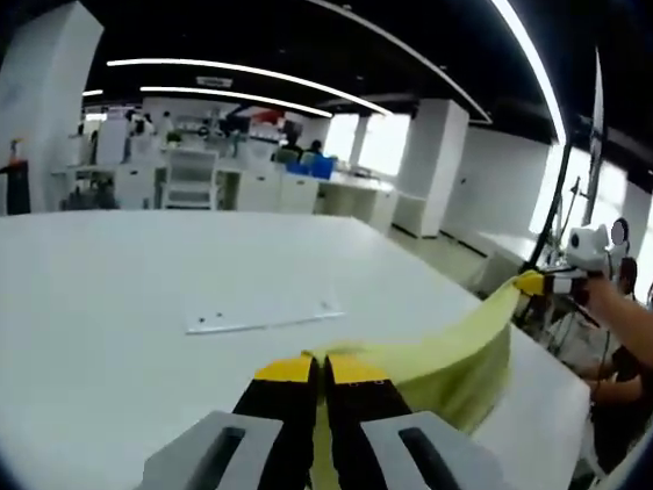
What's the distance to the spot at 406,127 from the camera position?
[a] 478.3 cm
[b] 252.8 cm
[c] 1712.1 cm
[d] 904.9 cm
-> a
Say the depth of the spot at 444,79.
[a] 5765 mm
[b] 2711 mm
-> b
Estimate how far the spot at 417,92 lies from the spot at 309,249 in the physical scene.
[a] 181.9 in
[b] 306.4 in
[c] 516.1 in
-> a
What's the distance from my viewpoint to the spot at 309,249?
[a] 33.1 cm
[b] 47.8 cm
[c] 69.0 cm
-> c
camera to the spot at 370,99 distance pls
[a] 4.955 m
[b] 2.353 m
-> a
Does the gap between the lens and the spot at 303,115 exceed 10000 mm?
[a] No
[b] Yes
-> a
